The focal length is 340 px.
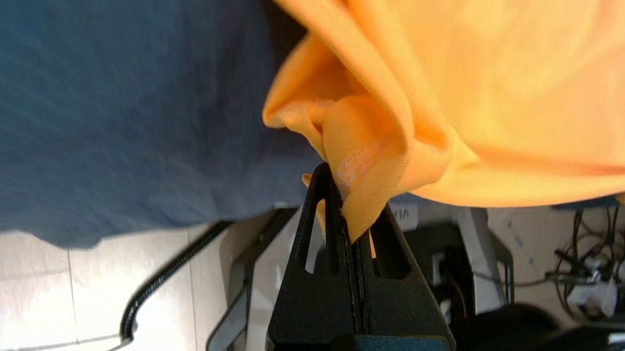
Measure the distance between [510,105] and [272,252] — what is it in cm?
37.5

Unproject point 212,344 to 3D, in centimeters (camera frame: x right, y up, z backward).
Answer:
(-14.1, -23.9, -47.6)

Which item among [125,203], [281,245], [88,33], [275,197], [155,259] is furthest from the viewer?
[155,259]

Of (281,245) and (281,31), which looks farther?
(281,245)

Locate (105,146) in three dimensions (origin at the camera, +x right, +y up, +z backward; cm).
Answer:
(-7.6, 1.1, -12.5)

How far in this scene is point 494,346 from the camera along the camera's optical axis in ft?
1.081

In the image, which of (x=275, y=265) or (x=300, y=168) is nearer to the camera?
(x=300, y=168)

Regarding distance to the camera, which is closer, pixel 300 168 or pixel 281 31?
pixel 281 31

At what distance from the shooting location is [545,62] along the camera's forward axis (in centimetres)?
15.8

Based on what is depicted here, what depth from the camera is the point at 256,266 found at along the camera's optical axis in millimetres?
477

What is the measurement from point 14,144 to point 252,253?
0.397 meters

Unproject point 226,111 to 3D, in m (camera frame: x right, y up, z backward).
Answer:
(-0.034, 0.025, -0.134)

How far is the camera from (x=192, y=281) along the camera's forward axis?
0.675 m

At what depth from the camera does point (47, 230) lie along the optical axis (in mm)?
160

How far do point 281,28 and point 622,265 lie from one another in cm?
144.0

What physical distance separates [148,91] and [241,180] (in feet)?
0.189

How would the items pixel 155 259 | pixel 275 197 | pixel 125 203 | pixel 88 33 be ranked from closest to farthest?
pixel 88 33 < pixel 125 203 < pixel 275 197 < pixel 155 259

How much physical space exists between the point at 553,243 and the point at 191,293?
1.024 metres

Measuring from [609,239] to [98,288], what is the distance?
144.3 centimetres

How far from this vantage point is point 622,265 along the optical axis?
1.096m

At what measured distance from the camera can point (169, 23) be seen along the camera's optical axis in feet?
0.372

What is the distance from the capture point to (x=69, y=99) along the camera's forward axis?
0.114m

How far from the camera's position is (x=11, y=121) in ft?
0.367
